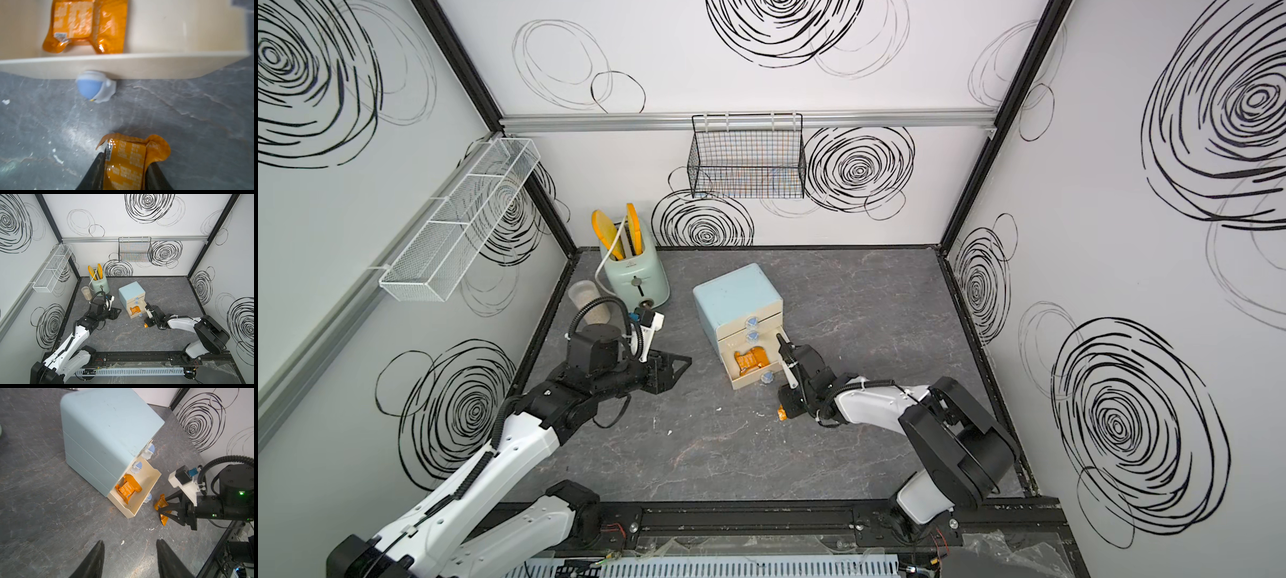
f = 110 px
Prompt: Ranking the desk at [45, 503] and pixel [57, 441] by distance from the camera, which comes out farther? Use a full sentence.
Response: Between the desk at [45, 503] and pixel [57, 441], the one lying at greater depth is pixel [57, 441].

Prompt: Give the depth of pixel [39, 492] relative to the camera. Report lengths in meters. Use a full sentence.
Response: The distance between the lens and pixel [39, 492] is 0.238 meters.

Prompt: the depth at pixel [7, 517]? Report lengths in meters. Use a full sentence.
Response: From the lens, pixel [7, 517] is about 0.204 meters away.

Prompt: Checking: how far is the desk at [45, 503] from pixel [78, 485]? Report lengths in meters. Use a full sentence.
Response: The desk at [45, 503] and pixel [78, 485] are 0.075 meters apart.

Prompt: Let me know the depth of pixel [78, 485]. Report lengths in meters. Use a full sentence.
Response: Seen from the camera, pixel [78, 485] lies at a depth of 0.277 meters.

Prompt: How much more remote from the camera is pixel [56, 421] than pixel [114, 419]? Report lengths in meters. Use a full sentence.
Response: The difference in camera distance, pixel [56, 421] minus pixel [114, 419], is 0.147 meters.

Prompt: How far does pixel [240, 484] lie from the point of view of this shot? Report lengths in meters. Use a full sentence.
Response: From where the picture was taken, pixel [240, 484] is about 0.178 meters away.

